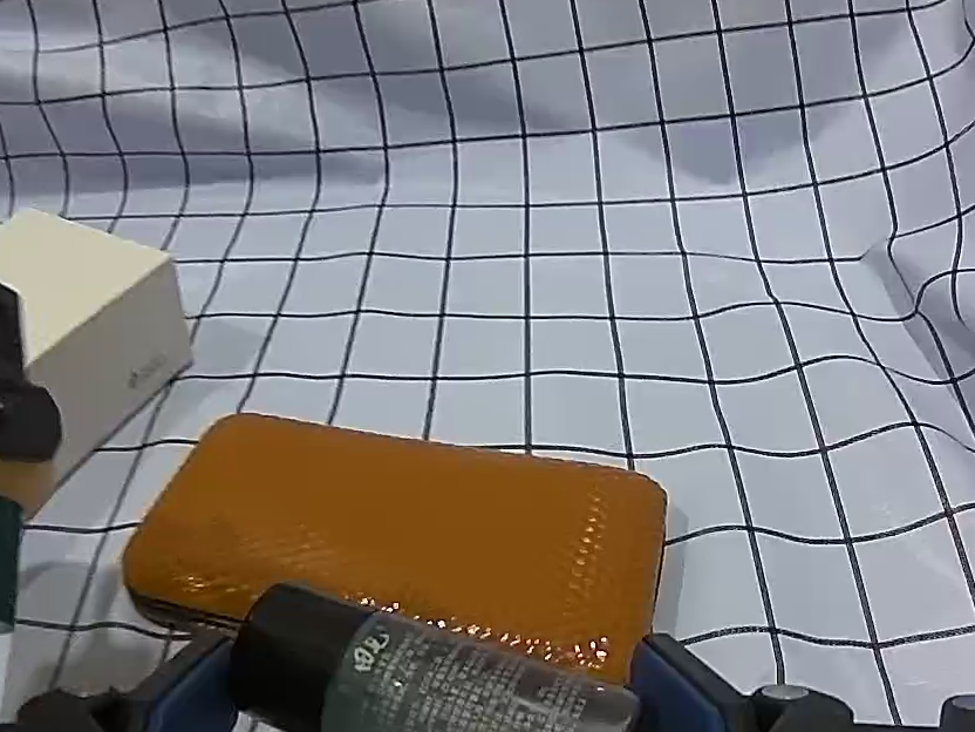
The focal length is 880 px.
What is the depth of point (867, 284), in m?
0.354
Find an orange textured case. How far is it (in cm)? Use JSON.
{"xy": [537, 555], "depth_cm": 23.7}
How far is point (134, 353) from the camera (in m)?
0.314
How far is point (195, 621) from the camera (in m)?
0.242
